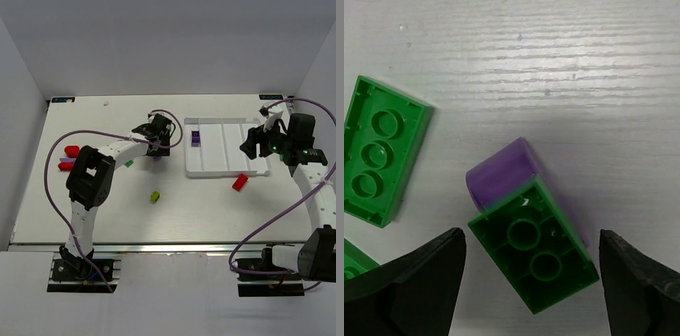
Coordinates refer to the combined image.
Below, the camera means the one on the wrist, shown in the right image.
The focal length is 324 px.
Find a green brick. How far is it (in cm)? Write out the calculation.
Position in the image: (536, 263)
Edges: (503, 200), (568, 297)
Size in the image = √((568 - 503)² + (297 - 200)²) = 117 px
Actual size ≈ 4.7 cm
Distance = focal length · actual size / size in the image = 324 · 4.7 / 117 = 13.0 cm
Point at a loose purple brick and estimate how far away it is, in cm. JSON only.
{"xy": [501, 172], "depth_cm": 14.0}
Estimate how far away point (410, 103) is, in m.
0.143
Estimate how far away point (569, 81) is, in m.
0.149
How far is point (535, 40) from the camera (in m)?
0.145
